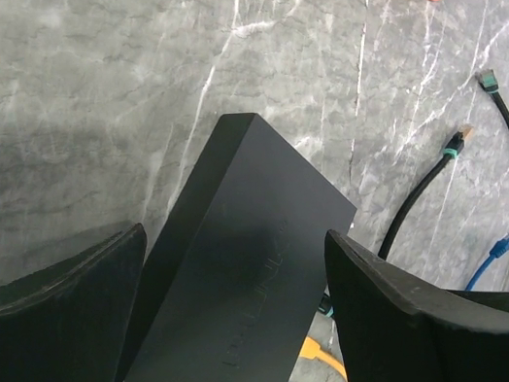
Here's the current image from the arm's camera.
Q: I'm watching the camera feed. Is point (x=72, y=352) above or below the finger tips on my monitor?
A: Below
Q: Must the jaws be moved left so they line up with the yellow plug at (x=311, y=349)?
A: No
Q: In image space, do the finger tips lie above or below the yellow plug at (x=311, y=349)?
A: Above
